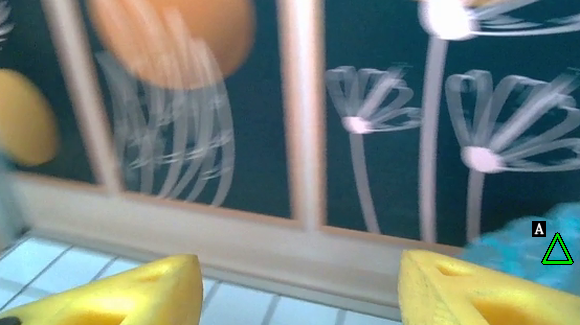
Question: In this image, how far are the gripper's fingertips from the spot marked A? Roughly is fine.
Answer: 12 inches.

